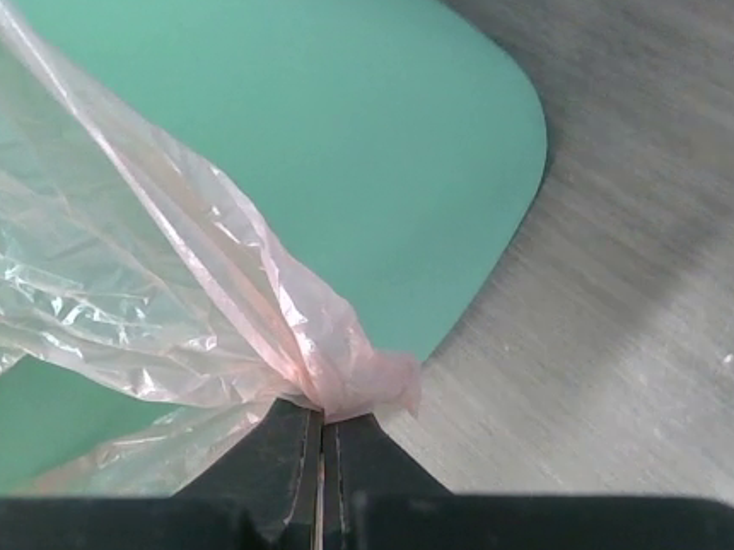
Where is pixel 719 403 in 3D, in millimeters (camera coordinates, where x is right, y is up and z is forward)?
(134, -49, 257)

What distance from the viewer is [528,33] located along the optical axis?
0.29 meters

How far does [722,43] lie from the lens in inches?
9.58

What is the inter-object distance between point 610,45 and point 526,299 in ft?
0.36

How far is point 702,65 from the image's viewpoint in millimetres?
248

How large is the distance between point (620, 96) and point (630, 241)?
2.23 inches

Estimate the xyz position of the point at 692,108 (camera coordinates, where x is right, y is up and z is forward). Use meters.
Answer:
(0.119, 0.061, 0.252)

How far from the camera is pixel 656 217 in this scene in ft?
0.86

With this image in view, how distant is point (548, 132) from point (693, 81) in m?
0.06

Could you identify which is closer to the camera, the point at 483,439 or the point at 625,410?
the point at 625,410

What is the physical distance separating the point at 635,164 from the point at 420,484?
21.8cm

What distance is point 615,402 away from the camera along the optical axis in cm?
28.2

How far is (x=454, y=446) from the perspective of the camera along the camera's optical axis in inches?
13.25

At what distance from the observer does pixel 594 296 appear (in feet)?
0.93

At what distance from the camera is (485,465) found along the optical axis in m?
0.33

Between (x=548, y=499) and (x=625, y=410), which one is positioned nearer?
(x=548, y=499)

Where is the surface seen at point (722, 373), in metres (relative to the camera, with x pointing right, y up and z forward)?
(0.134, -0.037, 0.255)

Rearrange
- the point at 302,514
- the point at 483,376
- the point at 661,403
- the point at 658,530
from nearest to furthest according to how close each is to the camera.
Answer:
1. the point at 658,530
2. the point at 302,514
3. the point at 661,403
4. the point at 483,376

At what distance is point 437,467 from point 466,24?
214 mm

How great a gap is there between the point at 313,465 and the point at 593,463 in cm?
23.3

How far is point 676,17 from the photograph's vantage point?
0.25 metres

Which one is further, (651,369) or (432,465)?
(432,465)

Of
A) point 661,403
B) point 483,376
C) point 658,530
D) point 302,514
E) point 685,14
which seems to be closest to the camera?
point 658,530
